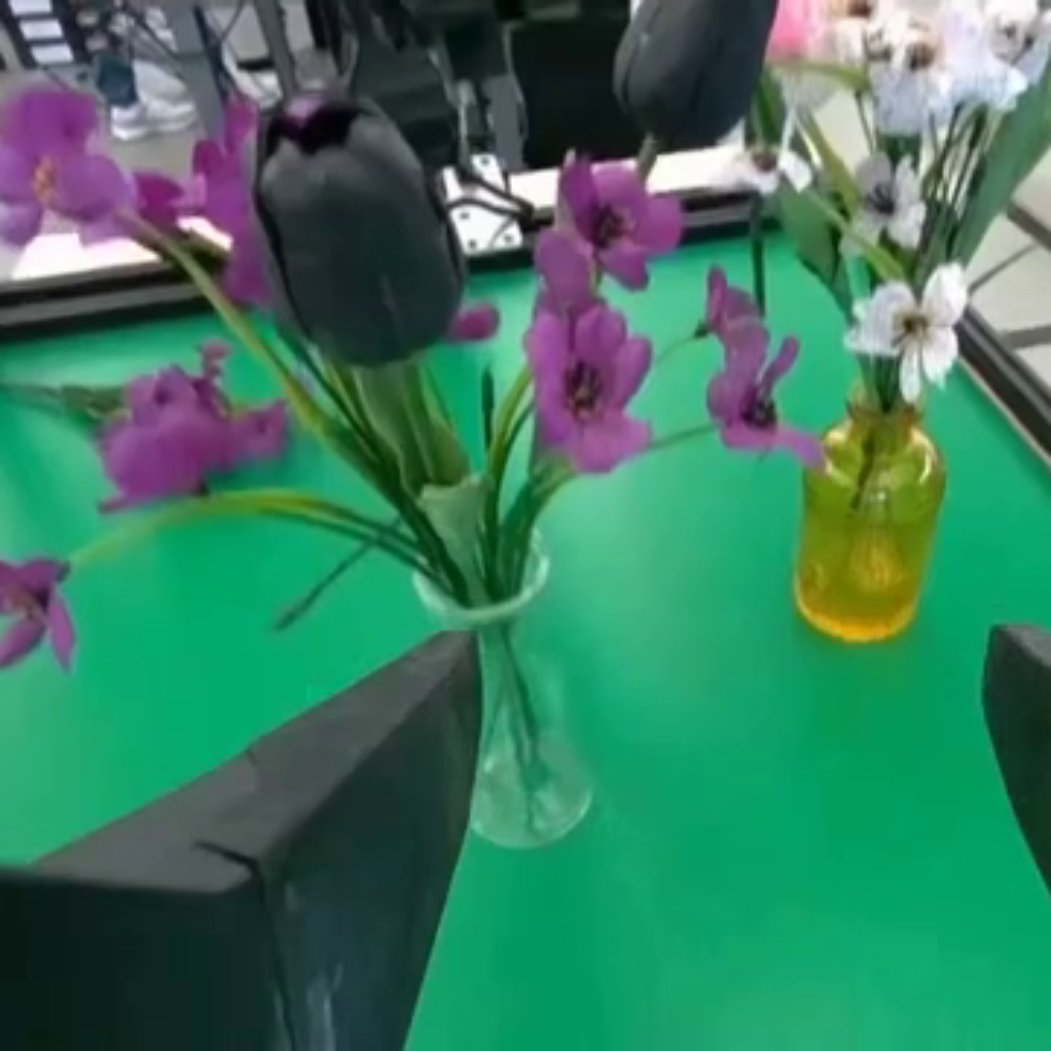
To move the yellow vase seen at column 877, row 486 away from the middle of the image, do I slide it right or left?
right
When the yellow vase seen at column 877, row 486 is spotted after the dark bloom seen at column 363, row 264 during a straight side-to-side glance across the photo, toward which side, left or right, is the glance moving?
right
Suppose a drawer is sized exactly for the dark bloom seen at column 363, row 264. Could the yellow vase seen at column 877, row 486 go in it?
no
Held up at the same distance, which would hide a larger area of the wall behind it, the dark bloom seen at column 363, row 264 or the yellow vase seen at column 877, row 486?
the yellow vase
